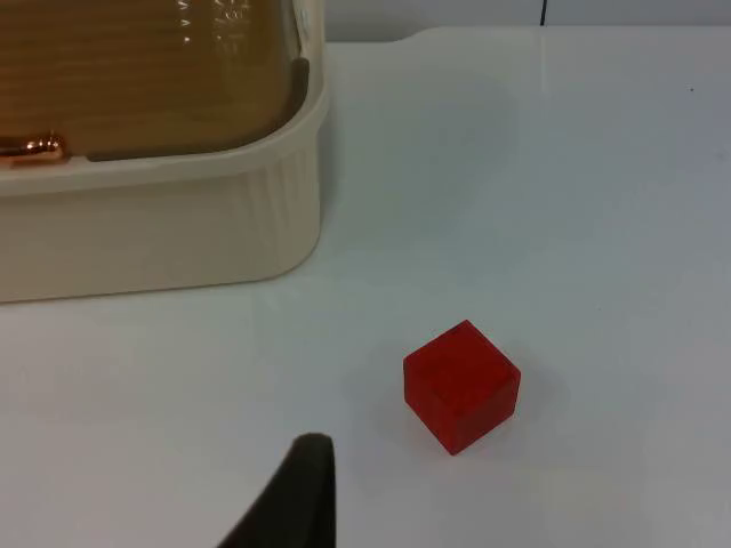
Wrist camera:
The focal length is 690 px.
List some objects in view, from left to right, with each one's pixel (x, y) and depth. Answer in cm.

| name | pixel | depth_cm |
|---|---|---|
| beige plastic container | [80, 226] | 45.4 |
| red cube | [462, 387] | 39.0 |

